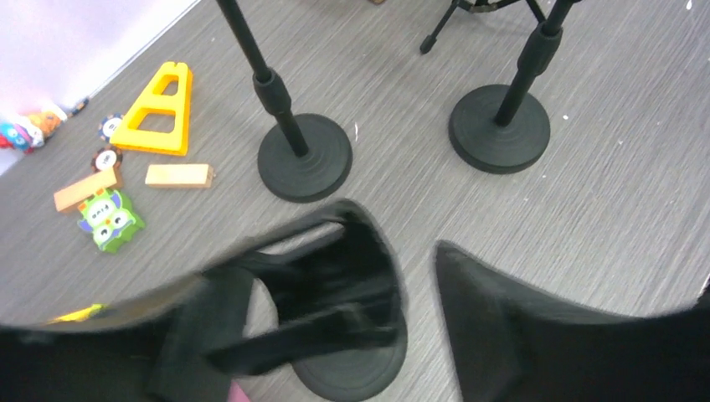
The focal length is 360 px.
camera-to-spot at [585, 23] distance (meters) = 0.452
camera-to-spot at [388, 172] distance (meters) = 0.410
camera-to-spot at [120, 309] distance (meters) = 0.081
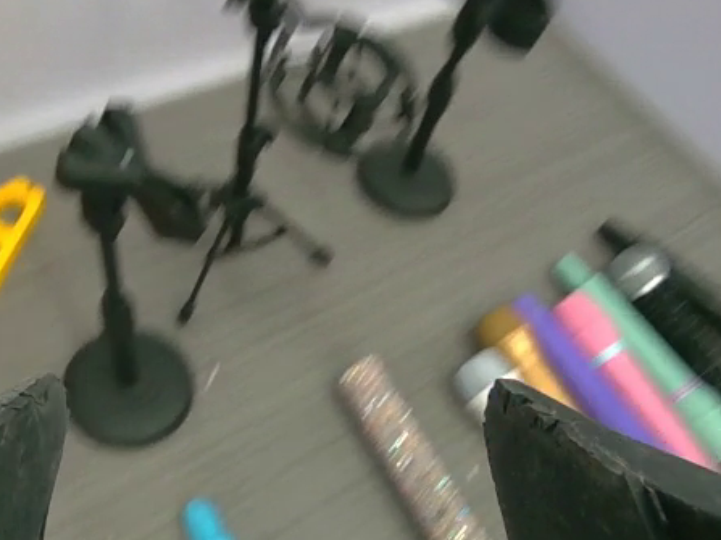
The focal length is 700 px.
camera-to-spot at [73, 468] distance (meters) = 0.524
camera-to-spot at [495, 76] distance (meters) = 0.907
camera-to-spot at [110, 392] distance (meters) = 0.548
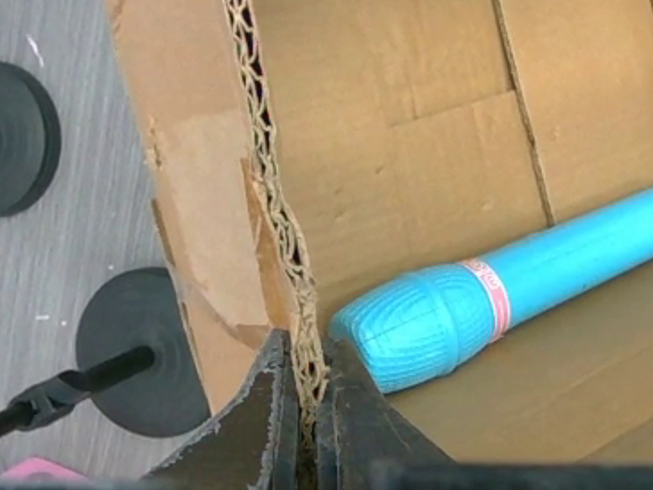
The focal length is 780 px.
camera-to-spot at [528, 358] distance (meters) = 0.326
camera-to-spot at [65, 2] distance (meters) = 0.528
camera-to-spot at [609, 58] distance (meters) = 0.394
